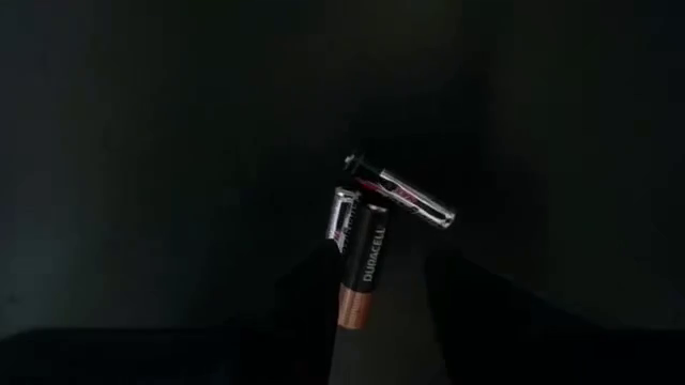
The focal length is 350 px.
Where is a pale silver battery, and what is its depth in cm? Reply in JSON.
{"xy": [346, 198], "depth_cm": 13.3}
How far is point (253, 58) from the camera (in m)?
0.131
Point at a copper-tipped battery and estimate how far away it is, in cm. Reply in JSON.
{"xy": [362, 268], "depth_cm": 13.6}
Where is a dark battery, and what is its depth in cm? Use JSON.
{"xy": [377, 180], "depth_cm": 13.0}
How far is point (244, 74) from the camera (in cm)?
13.2
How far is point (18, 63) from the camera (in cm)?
13.8
